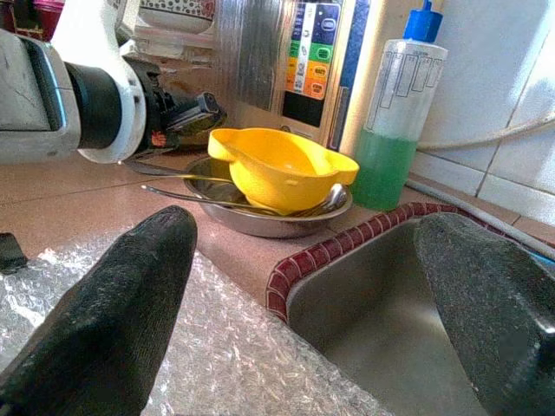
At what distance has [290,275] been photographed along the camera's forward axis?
27.0 cm

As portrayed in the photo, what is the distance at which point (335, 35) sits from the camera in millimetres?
383

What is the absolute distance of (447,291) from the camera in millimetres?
87

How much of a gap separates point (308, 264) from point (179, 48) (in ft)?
0.971

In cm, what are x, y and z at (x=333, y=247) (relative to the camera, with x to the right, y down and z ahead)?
(5.2, 3.9, 31.6)

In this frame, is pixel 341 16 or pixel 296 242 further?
pixel 341 16

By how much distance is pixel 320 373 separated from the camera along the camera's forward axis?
162mm

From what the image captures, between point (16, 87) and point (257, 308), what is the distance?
156 millimetres

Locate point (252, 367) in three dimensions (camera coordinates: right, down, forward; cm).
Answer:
(-1.1, 7.5, 16.1)

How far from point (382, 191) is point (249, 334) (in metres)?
0.259

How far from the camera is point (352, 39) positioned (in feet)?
1.215

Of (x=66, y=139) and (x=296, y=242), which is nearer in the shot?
(x=66, y=139)

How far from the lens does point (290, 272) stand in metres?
0.272

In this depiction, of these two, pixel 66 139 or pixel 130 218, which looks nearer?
pixel 66 139

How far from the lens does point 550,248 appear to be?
1.221ft

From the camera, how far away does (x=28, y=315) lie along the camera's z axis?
0.173 metres

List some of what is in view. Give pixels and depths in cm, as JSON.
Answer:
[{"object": "shallow metal dish", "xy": [259, 227], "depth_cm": 29.2}]

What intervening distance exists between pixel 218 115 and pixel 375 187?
22.3 centimetres
